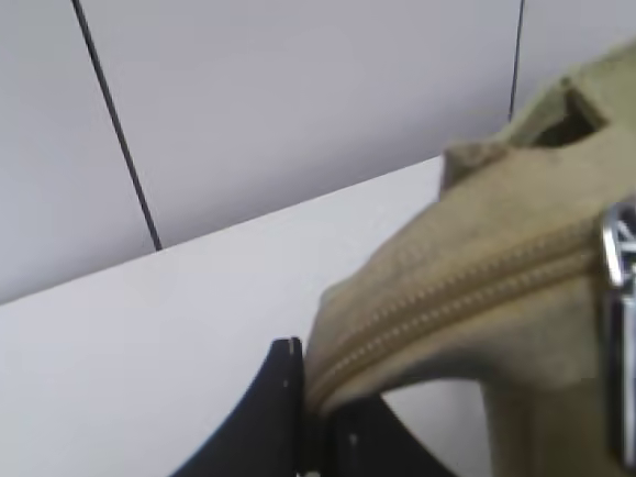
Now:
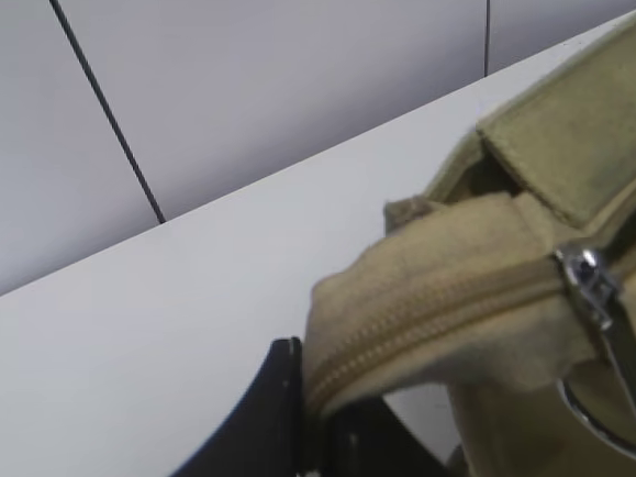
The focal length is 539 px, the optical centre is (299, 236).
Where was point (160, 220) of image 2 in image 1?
[157, 247]
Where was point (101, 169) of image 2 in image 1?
[101, 187]
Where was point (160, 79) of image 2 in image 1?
[174, 98]
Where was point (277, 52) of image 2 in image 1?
[297, 85]
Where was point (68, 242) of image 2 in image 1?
[56, 262]
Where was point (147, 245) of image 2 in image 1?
[140, 271]
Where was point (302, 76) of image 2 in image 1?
[320, 113]
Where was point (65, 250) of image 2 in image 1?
[51, 270]
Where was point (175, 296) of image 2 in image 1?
[163, 326]
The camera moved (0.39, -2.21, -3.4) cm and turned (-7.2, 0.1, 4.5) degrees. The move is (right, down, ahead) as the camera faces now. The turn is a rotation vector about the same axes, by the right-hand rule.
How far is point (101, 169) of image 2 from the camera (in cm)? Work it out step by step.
Match in image 1: (101, 187)
Lens distortion: small
Corrected for the turn = (101, 187) rotated by (7.2, -0.1, -4.5) degrees = (90, 134)
Disparity in y = 134 − 169 = -35 px
Pixels from centre = 134 − 236 = -102 px
Depth = (focal length × move down − pixels from centre × move ahead) / disparity = (539 × (-2.21) − (-102) × (-3.4)) / (-35) = (-1191.19 − 346.8) / (-35) = -1537.99 / (-35) = 43.9 cm
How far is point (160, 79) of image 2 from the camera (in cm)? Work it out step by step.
Match in image 1: (174, 98)
Lens distortion: small
Corrected for the turn = (174, 98) rotated by (7.2, -0.1, -4.5) degrees = (154, 34)
Disparity in y = 34 − 79 = -45 px
Pixels from centre = 34 − 236 = -202 px
Depth = (focal length × move down − pixels from centre × move ahead) / disparity = (539 × (-2.21) − (-202) × (-3.4)) / (-45) = (-1191.19 − 686.8) / (-45) = -1877.99 / (-45) = 41.7 cm
